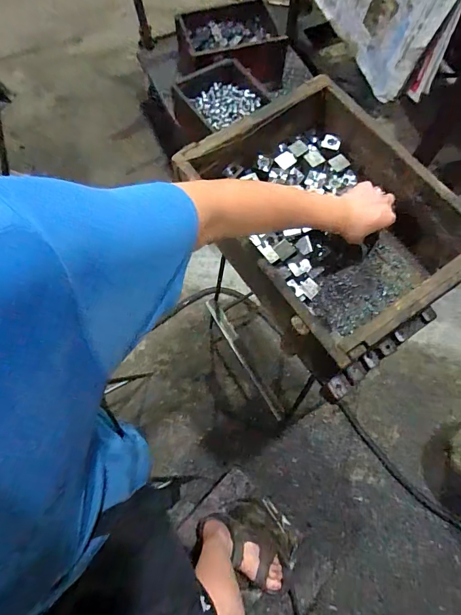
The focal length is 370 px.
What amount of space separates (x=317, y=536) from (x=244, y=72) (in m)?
1.512

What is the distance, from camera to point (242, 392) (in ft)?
4.120

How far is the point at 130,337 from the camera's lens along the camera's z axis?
1.064 ft

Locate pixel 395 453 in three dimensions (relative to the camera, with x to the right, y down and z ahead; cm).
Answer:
(54.2, 48.0, 119.0)

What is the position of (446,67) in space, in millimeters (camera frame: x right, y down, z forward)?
(904, -996, 1541)

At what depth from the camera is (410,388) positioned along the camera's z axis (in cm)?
124.8

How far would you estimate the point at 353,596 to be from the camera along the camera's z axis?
1.054 m

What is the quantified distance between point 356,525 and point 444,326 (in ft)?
2.451

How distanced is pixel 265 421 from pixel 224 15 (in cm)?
148.9

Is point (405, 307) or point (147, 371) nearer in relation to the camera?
point (405, 307)

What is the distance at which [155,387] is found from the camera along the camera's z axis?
125.0cm

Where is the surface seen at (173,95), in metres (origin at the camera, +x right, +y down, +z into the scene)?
(-0.196, -0.732, 1.305)

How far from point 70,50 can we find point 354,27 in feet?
4.402

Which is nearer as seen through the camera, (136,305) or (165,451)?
(136,305)

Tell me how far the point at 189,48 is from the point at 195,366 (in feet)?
3.874

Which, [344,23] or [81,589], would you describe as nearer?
[81,589]

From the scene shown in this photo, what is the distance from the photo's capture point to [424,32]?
107.4cm

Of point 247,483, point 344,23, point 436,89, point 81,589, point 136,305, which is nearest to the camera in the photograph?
point 136,305

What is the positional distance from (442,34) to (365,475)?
1.313 metres

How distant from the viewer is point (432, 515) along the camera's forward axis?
111.8 centimetres

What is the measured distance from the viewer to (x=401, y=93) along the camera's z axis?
3.990ft

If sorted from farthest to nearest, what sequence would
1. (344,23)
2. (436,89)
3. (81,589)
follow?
(436,89) > (344,23) > (81,589)

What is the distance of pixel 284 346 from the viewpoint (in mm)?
1304
